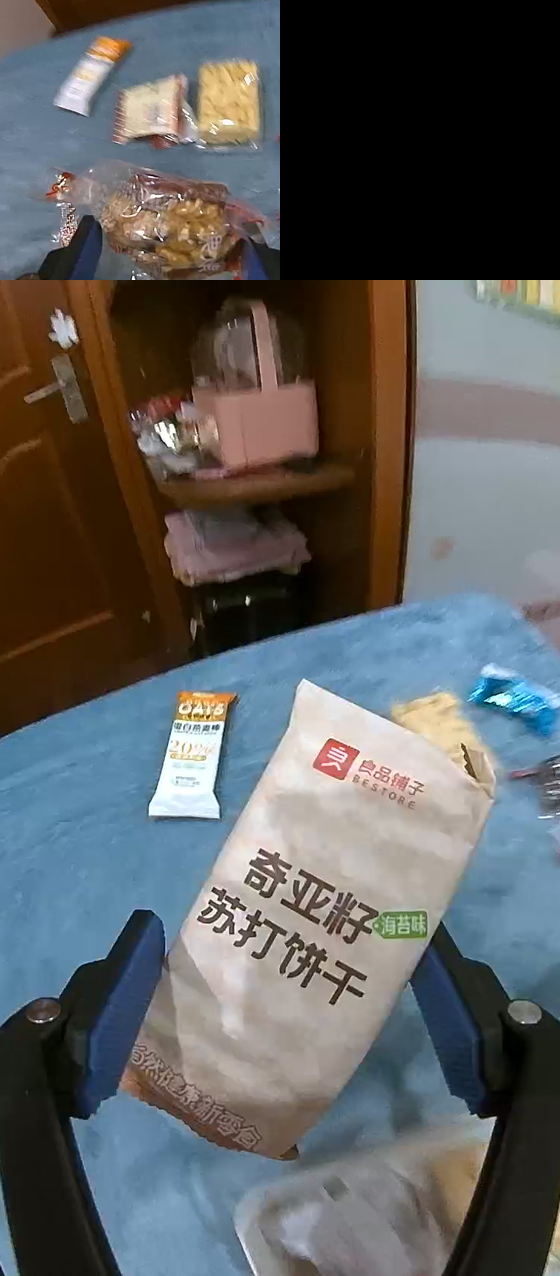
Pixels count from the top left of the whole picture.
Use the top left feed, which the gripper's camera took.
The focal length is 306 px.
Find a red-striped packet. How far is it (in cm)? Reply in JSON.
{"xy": [152, 111], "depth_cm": 32.7}
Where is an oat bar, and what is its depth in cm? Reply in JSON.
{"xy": [91, 76], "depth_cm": 38.8}
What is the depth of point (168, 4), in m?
1.482
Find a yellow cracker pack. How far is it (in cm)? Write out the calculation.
Position in the image: (229, 104)
Opposite edges: (197, 101), (260, 101)
Size in pixels = 260 − 197 = 63 px
Actual size ≈ 6.3 cm
Depth = focal length × actual size / size in pixels = 306 × 6.3 / 63 = 30.6 cm
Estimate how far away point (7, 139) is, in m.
0.415
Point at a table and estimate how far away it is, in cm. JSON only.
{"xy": [7, 158], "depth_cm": 39.7}
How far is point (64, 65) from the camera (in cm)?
44.8
